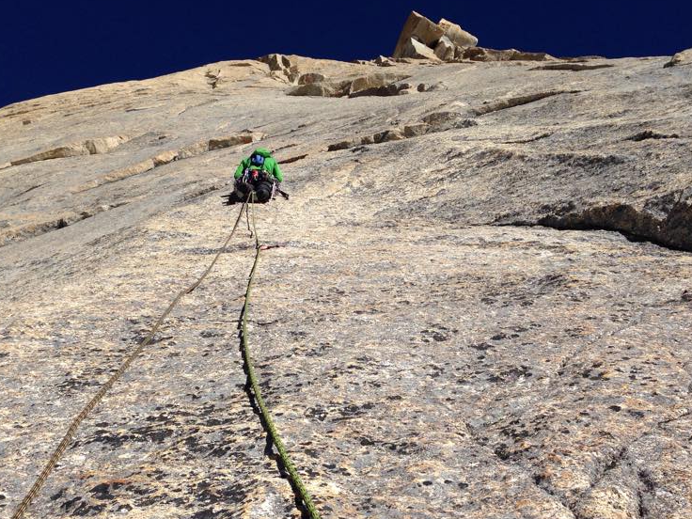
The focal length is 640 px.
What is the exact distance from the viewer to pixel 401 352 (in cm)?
405

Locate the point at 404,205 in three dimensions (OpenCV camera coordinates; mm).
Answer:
(726, -665, 7916)

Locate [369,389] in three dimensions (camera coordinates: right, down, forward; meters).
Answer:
(0.14, 0.73, 3.58)

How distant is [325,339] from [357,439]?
128cm

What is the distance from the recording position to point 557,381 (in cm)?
347

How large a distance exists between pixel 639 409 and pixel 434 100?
35.8ft

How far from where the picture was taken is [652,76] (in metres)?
10.7

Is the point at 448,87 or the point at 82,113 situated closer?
the point at 448,87

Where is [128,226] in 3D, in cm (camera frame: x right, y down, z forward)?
(-281, -43, 841)

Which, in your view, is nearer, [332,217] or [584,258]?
[584,258]

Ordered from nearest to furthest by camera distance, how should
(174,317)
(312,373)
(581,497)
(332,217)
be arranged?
(581,497) < (312,373) < (174,317) < (332,217)

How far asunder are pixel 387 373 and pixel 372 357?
0.24 meters

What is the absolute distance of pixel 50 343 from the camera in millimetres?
4467

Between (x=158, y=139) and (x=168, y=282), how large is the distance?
13.3 meters

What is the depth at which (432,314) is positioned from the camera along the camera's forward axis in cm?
462

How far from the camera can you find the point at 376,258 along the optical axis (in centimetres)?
602

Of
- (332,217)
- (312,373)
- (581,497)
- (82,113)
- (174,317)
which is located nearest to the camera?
(581,497)

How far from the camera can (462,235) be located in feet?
21.6

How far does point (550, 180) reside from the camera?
23.7ft

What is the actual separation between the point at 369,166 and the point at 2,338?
5.98 m

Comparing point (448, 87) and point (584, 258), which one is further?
point (448, 87)

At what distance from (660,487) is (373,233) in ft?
15.9

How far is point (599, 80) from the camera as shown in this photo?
1149 cm
